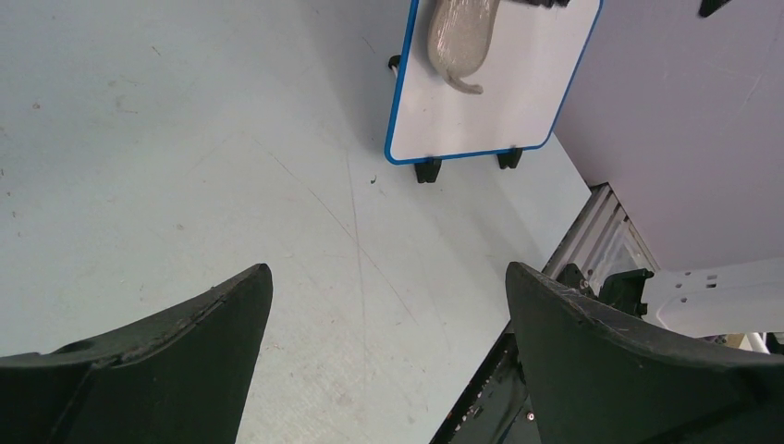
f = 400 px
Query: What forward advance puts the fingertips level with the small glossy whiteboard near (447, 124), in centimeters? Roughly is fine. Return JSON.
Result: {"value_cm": 30}
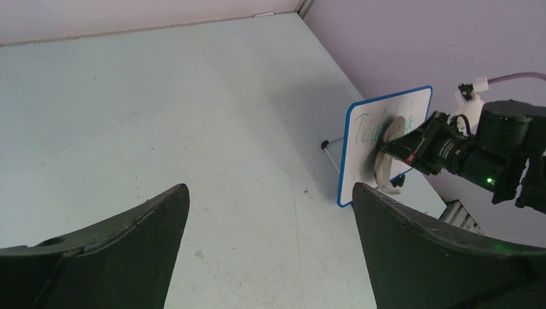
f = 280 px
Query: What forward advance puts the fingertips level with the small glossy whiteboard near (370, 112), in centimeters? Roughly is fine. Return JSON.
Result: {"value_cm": 29}
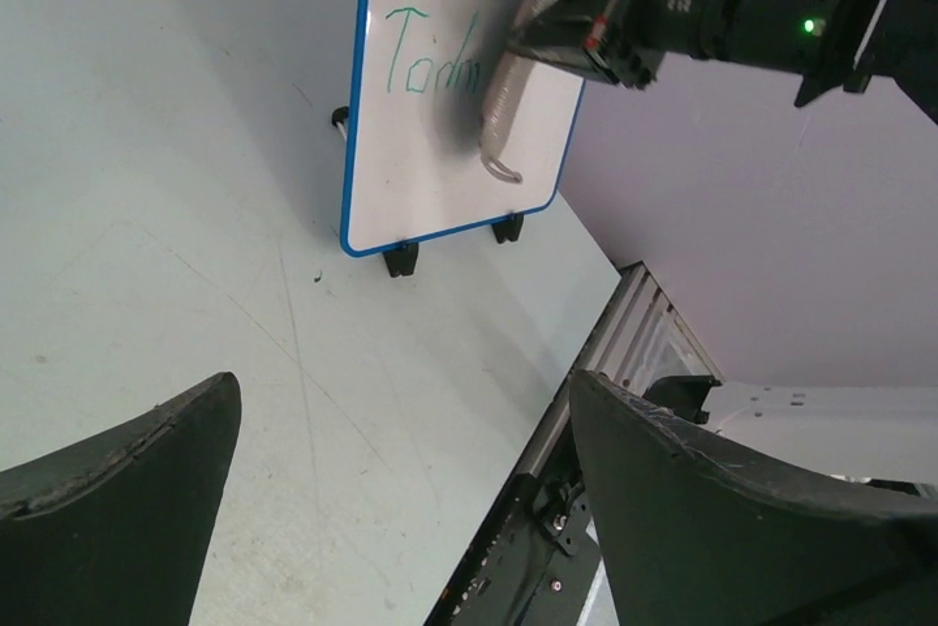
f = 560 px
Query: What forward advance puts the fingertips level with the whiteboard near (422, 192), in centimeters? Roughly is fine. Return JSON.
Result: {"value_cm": 31}
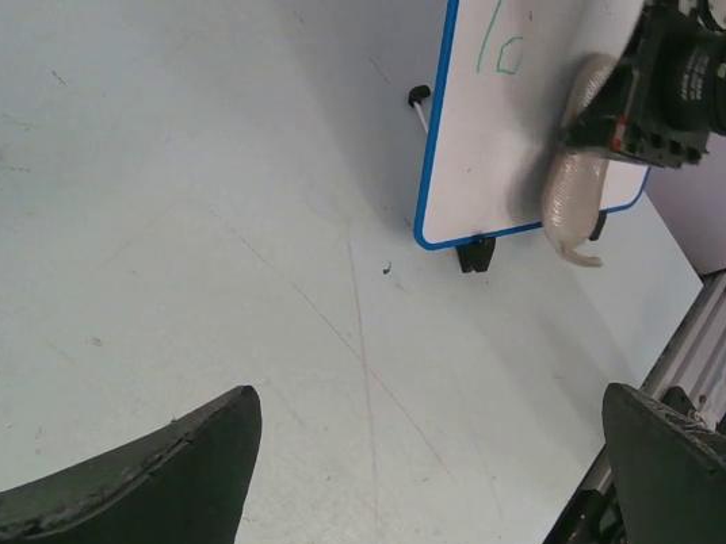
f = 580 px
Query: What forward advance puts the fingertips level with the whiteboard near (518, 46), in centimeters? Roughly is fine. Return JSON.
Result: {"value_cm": 32}
